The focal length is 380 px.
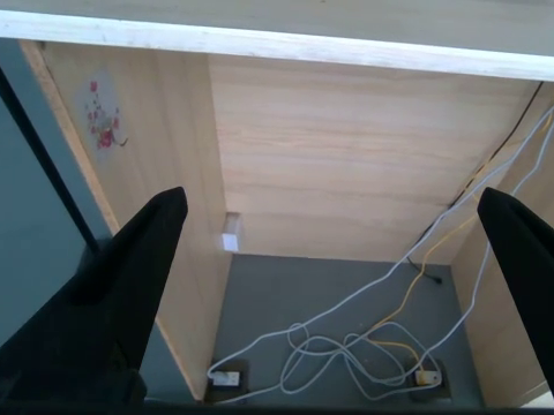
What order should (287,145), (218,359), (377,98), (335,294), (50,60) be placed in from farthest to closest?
(335,294)
(218,359)
(287,145)
(377,98)
(50,60)

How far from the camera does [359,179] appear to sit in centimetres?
101.6

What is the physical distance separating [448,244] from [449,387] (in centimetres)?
41.1

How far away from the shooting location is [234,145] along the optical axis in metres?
0.96

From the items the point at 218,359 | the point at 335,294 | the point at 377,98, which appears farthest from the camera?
the point at 335,294

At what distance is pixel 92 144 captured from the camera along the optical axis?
381mm

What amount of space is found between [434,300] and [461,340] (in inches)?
5.35

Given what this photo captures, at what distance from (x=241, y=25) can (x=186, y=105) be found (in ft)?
1.49

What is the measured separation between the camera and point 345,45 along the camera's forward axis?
0.24 meters

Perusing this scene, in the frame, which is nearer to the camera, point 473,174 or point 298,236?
point 473,174

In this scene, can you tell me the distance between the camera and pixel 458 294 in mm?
1173

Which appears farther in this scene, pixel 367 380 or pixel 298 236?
pixel 298 236

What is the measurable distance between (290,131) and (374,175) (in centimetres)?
25.5

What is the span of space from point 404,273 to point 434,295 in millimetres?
112

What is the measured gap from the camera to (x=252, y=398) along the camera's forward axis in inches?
40.36

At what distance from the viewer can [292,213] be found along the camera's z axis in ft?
3.71

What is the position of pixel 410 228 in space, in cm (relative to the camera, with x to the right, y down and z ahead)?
(40.3, 6.5, 114.0)

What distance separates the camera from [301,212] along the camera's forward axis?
3.684ft

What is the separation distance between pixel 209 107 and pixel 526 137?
721mm

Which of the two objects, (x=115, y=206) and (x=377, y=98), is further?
(x=377, y=98)

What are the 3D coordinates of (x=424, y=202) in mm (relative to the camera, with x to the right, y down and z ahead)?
(413, -14, 1058)

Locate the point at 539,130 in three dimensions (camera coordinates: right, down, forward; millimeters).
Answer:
(587, -171, 827)

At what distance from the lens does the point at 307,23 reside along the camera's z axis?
0.26m
